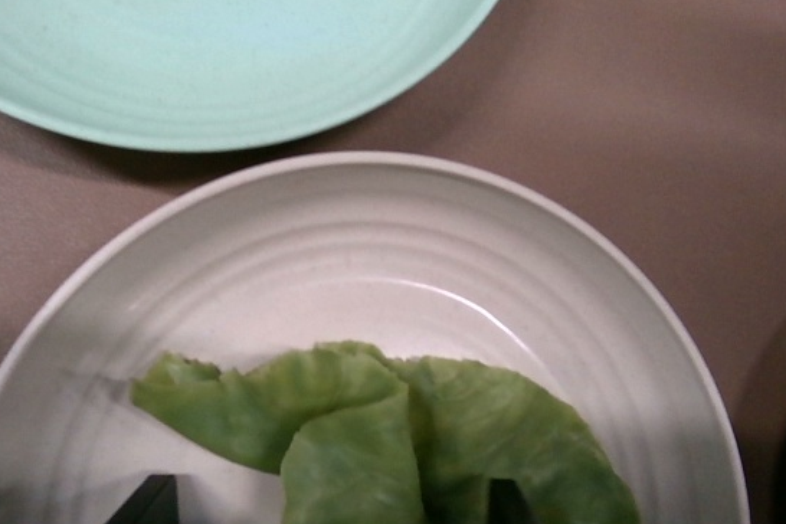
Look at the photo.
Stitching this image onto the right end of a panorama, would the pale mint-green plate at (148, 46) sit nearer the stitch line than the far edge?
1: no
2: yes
2: yes

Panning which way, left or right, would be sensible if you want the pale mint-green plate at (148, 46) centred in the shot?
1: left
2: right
1: left

